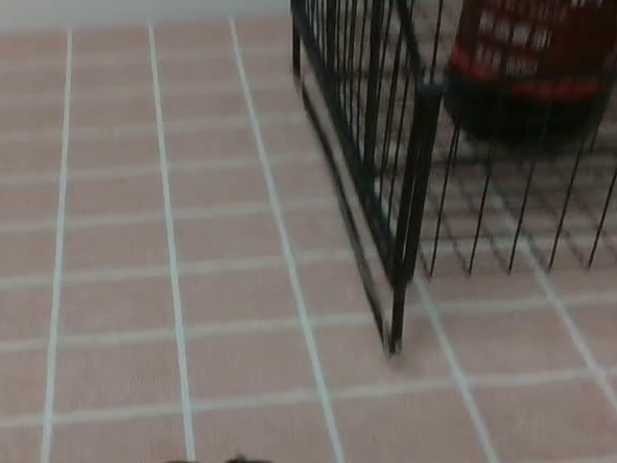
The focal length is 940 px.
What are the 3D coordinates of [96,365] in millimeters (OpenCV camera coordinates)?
(-76, 48, 333)

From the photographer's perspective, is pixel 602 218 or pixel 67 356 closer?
pixel 67 356

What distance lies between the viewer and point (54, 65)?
52.9 cm

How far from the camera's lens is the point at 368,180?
36.3 cm

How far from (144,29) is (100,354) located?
0.938ft

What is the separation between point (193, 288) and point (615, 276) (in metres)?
0.17

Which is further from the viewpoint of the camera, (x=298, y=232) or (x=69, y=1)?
(x=69, y=1)

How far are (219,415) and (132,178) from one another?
16.0 centimetres

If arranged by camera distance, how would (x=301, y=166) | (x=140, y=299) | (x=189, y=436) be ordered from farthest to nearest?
(x=301, y=166)
(x=140, y=299)
(x=189, y=436)

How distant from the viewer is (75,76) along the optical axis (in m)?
0.52

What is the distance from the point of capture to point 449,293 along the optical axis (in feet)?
1.23

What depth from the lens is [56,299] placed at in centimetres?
36.3

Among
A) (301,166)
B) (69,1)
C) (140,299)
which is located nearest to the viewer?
(140,299)

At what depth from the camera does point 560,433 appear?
0.32 metres

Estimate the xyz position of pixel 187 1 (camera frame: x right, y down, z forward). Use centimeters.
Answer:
(-7.3, -13.7, 57.2)

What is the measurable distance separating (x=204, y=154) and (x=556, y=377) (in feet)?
0.66

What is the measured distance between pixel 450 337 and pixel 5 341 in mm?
165

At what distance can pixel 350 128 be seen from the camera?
39.8 cm

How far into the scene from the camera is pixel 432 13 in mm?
578

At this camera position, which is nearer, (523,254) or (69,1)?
(523,254)

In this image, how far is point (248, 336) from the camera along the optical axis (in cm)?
34.9

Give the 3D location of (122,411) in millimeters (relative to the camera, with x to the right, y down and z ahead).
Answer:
(-63, 61, 315)

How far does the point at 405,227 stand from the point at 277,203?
0.419 ft
